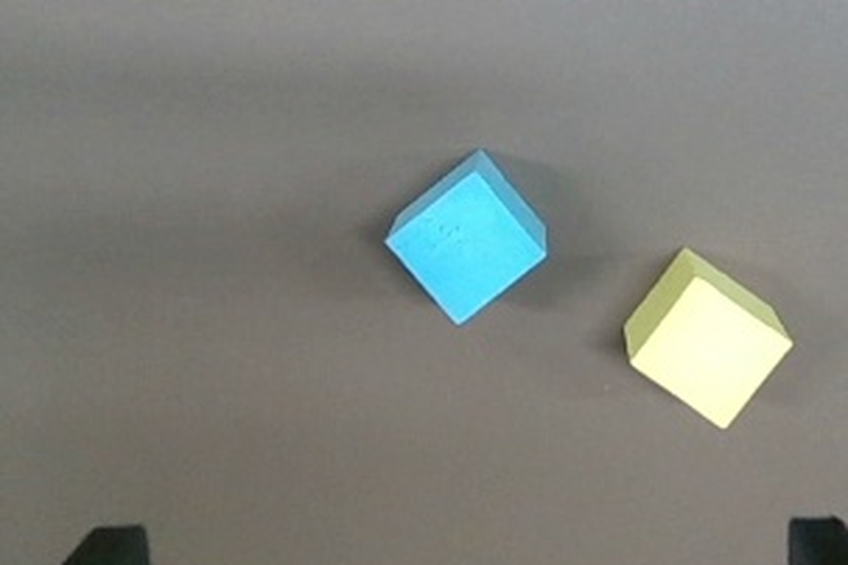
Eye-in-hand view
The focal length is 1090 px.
Would sliding the yellow cube near (701,334) a little rightward in the image bring it nearer to the blue cube near (471,236)? No.
Reading the picture as a north-up map, is the blue cube near (471,236) further north than the yellow cube near (701,334)? Yes.
If this photo were flipped top-to-bottom, would the yellow cube near (701,334) be to the left or right of the blue cube near (471,236)? Right.
